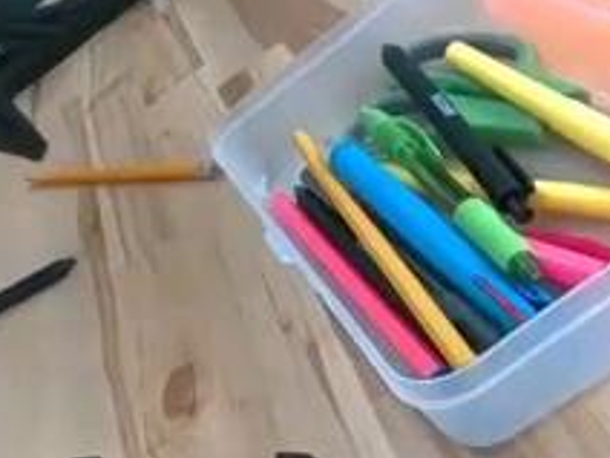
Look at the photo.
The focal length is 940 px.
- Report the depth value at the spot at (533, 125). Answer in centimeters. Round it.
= 36
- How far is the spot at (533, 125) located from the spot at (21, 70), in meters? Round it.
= 0.49
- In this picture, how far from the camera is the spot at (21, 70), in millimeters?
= 735
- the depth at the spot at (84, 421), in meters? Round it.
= 0.39
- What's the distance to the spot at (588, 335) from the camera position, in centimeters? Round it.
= 26
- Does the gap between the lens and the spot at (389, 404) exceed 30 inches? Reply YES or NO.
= NO
